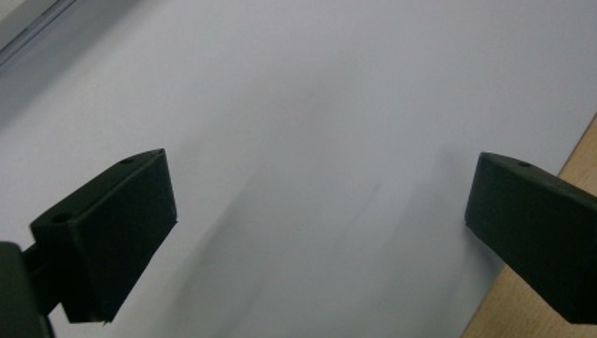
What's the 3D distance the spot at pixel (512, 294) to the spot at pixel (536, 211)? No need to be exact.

Roughly 4 centimeters

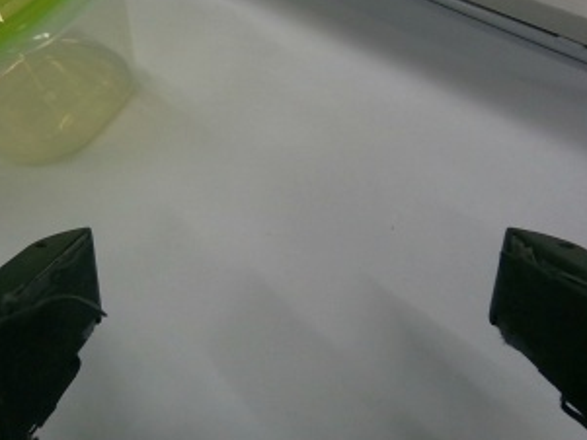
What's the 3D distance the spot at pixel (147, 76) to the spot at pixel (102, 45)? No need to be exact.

Roughly 3 centimeters

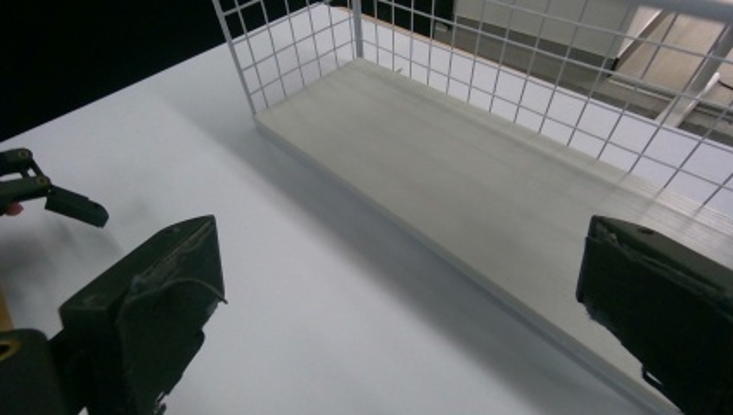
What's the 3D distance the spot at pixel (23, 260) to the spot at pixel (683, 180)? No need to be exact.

Roughly 53 centimeters

